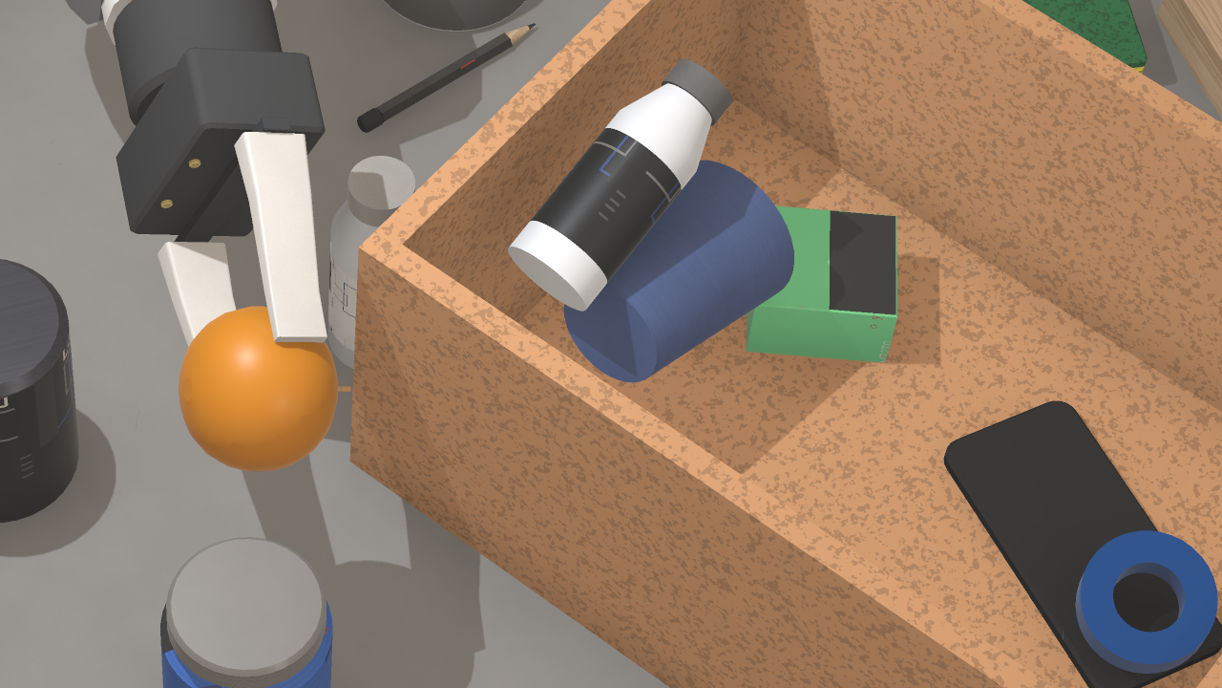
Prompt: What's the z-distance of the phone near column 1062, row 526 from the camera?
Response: 157 cm.

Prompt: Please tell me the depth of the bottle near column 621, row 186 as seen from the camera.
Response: 148 cm.

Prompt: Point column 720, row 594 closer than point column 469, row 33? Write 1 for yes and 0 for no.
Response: 1

